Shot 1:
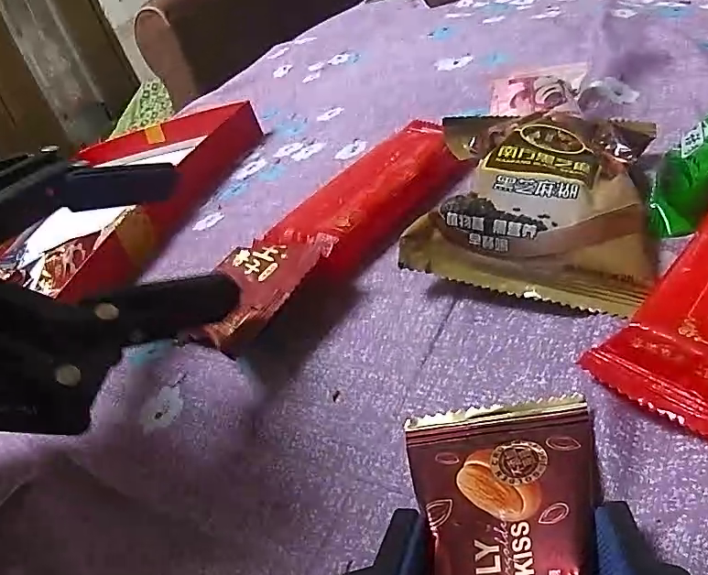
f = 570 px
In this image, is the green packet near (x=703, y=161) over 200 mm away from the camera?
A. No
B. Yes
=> A
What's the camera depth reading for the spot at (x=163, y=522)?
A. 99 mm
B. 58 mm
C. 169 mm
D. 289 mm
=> C
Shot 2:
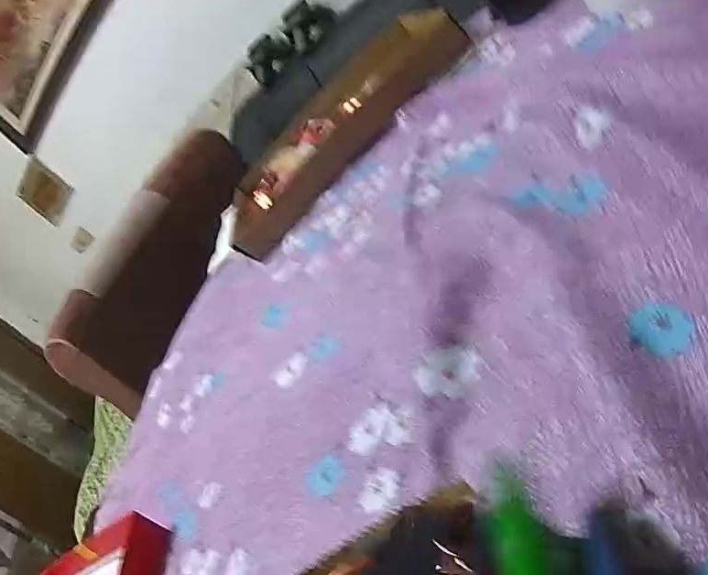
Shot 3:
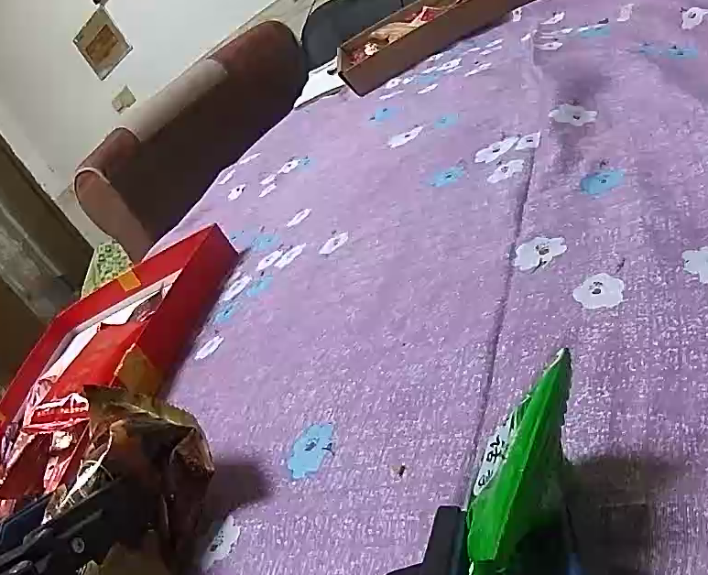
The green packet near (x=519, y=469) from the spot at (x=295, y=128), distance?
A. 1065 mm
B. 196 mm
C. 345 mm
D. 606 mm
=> D
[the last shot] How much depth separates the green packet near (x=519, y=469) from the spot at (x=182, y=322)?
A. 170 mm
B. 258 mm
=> B
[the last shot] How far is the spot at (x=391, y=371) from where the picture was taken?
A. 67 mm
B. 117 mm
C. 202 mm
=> C
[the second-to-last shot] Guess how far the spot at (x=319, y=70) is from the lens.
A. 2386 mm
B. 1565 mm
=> B
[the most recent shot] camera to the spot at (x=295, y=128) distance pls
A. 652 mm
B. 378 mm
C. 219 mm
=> A
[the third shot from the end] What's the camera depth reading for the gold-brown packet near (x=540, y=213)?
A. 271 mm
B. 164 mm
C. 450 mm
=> B
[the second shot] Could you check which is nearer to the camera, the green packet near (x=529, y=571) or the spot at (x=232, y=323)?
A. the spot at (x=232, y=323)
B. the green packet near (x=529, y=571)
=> B
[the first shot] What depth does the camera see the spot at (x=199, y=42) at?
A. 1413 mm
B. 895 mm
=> A
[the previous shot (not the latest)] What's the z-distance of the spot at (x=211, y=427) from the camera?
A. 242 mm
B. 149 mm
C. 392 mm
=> C
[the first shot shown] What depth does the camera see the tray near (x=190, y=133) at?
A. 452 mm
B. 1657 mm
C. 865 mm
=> A
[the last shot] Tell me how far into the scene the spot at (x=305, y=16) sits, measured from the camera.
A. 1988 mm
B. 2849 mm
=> A
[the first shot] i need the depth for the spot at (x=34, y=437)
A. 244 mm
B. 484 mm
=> A
